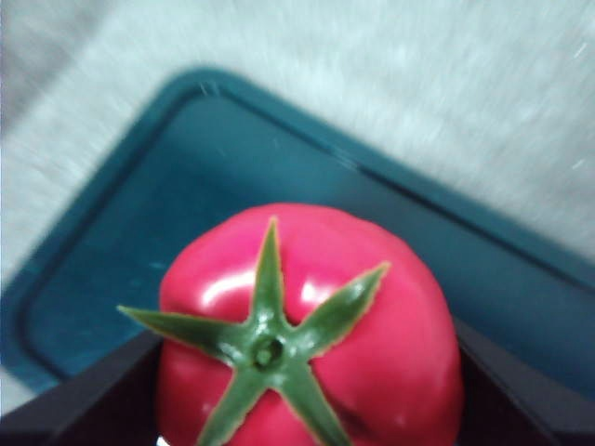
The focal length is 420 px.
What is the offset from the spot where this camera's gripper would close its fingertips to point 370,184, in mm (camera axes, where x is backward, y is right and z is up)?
(-64, 28, 46)

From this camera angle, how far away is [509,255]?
0.575ft

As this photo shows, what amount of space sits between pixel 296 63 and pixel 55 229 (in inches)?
5.37

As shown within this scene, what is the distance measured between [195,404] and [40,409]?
1.27 inches

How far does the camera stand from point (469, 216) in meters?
0.179

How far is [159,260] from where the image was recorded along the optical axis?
0.184m

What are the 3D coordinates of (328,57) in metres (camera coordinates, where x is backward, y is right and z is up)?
(-0.208, 0.012, 0.082)

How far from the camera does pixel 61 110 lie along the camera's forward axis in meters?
0.210

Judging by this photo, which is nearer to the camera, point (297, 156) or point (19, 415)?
point (19, 415)

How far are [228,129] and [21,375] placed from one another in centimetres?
13.6

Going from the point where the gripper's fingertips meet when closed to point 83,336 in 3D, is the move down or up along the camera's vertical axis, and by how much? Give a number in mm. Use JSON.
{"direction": "down", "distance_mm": 19}

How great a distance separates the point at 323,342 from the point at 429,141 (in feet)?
0.428

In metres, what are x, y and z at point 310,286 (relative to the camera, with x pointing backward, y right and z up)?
(-0.098, 0.001, -0.015)

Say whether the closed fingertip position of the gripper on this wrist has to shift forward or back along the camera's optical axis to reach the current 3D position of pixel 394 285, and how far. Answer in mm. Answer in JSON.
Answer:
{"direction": "back", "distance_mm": 24}

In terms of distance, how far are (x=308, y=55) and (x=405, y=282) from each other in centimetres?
14.8

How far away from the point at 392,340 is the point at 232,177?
0.121 m

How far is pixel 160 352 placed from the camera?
104mm

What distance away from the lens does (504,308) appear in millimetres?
170

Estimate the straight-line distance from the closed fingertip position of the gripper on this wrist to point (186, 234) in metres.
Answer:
0.087

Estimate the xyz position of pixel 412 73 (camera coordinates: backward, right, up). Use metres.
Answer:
(-0.203, 0.052, 0.071)

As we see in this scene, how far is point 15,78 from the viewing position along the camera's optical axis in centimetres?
21.7

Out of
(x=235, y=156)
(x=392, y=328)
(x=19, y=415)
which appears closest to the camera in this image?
(x=19, y=415)

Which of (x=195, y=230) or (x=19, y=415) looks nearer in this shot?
(x=19, y=415)

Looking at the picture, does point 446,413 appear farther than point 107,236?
No

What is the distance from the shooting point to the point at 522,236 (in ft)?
0.574

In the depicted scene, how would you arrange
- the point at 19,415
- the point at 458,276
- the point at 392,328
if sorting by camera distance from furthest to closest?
the point at 458,276 > the point at 392,328 > the point at 19,415

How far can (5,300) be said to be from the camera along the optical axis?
0.180 m
